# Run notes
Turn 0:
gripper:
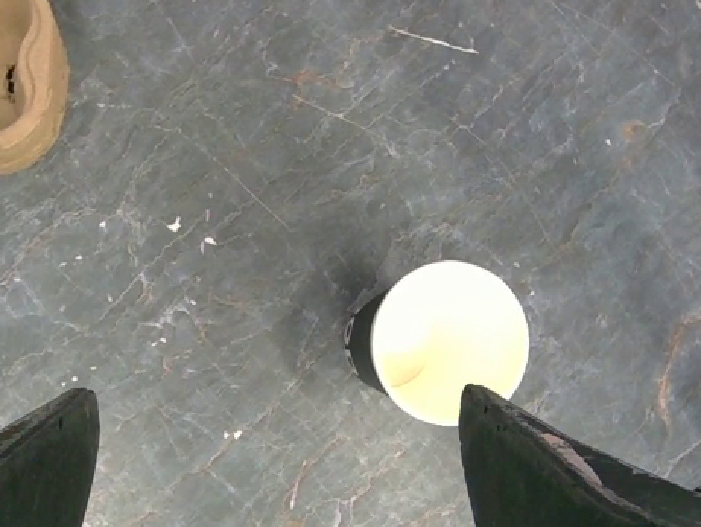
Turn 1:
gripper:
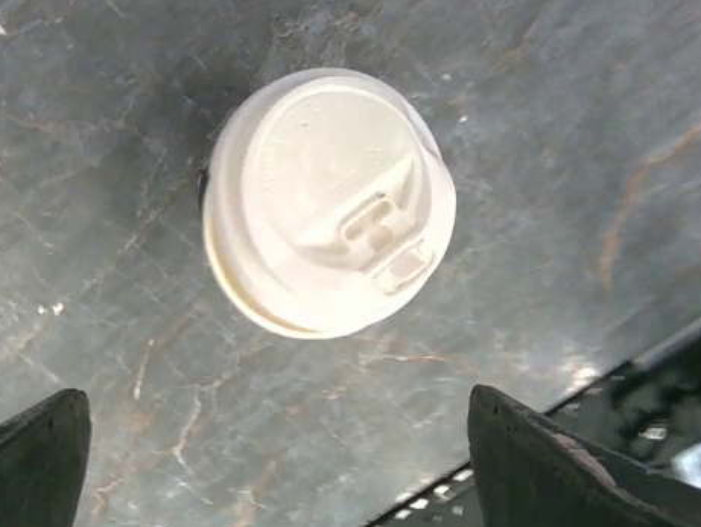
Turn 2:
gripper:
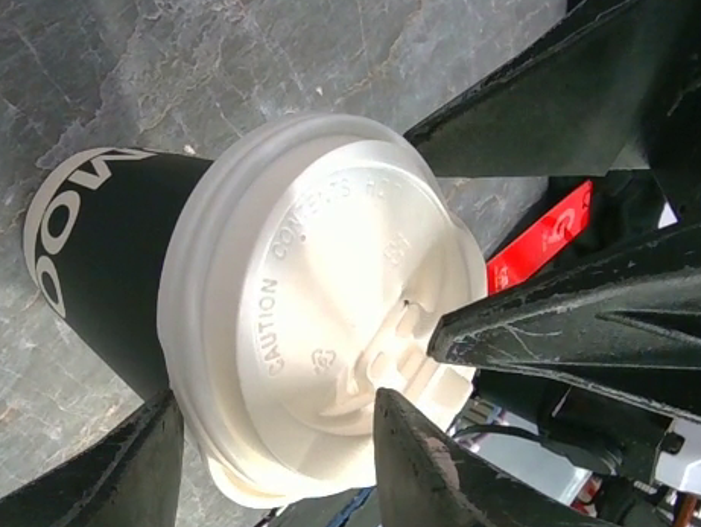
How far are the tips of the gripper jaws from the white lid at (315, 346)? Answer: Something like 0.018 m.
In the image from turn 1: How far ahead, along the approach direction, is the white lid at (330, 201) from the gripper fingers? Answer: I'd say 0.088 m.
